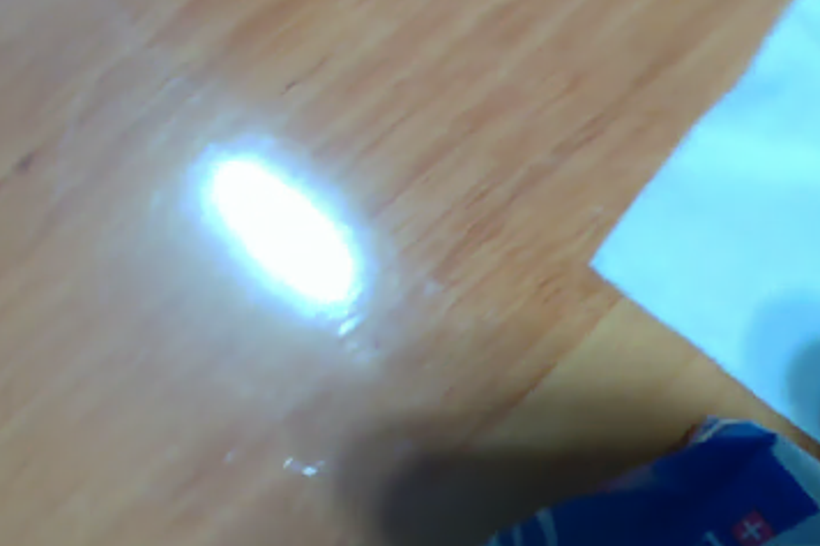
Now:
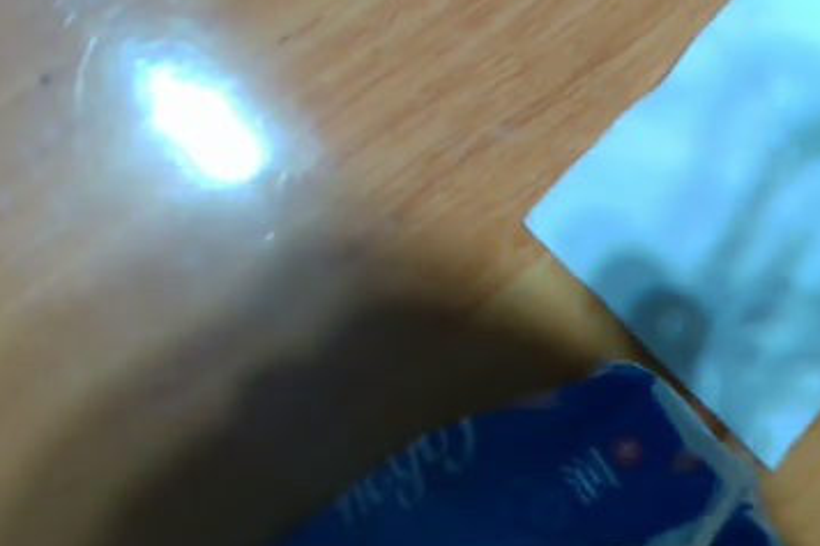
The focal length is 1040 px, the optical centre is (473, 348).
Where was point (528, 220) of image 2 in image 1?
[596, 261]
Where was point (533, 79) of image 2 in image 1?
[586, 96]
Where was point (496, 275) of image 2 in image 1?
[564, 332]
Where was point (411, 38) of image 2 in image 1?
[436, 66]
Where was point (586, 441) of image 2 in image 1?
[698, 523]
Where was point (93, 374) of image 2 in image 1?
[104, 497]
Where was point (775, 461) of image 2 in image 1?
out of view
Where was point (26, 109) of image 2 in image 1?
[4, 200]
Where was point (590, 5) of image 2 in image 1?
[645, 1]
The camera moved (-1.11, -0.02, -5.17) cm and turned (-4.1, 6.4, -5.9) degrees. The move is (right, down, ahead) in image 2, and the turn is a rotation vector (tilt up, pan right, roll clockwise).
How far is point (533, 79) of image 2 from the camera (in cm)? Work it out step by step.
In image 1: (586, 96)
Lens distortion: small
Corrected for the turn = (586, 96) rotated by (4.1, -6.4, 5.9) degrees = (500, 25)
Shift in y = 25 − 79 = -54 px
Pixels from centre = 25 − 348 = -323 px
Depth = (focal length × move down − pixels from centre × move ahead) ÷ shift = (1040 × (-0.02) − (-323) × (-5.17)) ÷ (-54) = (-20.8 − 1669.91) ÷ (-54) = -1690.71 ÷ (-54) = 31.3 cm
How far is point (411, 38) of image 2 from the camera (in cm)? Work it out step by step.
In image 1: (436, 66)
Lens distortion: small
Corrected for the turn = (436, 66) rotated by (4.1, -6.4, 5.9) degrees = (351, -27)
Shift in y = -27 − 38 = -65 px
Pixels from centre = -27 − 348 = -375 px
Depth = (focal length × move down − pixels from centre × move ahead) ÷ shift = (1040 × (-0.02) − (-375) × (-5.17)) ÷ (-65) = (-20.8 − 1938.75) ÷ (-65) = -1959.55 ÷ (-65) = 30.1 cm
